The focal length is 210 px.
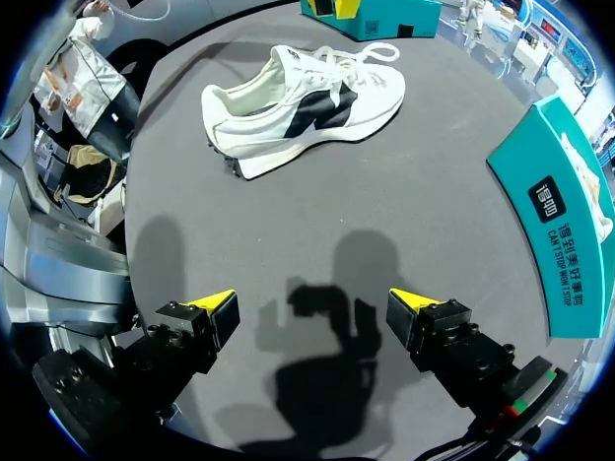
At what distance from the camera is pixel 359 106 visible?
0.222 m

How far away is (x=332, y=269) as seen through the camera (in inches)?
8.84

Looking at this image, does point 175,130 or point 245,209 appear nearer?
point 245,209

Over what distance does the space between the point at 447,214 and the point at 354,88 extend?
197 mm

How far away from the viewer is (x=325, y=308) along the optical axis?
214 mm

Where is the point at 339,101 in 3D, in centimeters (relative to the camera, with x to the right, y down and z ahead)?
(3.7, -14.9, 20.8)

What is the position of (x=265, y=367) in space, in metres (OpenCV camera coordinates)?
(-0.050, 0.162, 0.203)

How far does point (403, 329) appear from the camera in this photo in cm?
9.4

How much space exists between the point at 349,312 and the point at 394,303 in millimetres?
112

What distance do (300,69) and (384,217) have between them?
18.7cm

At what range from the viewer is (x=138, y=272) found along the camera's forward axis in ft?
0.840

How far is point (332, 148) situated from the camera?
26.4 centimetres

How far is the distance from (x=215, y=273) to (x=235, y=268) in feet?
0.096

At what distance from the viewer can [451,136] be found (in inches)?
9.66

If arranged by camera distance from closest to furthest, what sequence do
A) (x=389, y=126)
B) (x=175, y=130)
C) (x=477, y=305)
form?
(x=477, y=305) < (x=389, y=126) < (x=175, y=130)

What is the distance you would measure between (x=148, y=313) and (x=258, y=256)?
0.217 meters

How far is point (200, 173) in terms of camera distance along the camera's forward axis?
283 millimetres

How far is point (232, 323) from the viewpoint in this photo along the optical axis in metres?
0.098

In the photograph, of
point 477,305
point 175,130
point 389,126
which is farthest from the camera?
point 175,130

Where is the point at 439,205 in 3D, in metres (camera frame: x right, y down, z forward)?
(0.166, -0.030, 0.225)

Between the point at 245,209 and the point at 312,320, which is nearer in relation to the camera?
the point at 312,320

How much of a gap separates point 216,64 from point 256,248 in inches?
20.18

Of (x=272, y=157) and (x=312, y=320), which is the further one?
(x=272, y=157)
